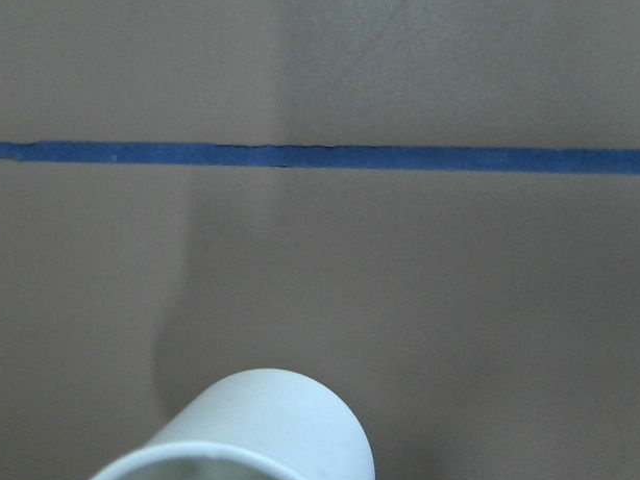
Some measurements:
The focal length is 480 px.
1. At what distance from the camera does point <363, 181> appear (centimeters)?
20.7 centimeters
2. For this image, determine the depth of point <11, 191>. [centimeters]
22.6 centimeters
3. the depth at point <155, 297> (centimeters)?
22.0 centimeters
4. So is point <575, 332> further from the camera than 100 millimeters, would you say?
Yes
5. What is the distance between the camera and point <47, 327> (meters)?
0.227 meters
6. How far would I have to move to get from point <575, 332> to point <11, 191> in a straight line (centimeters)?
25.9 centimeters
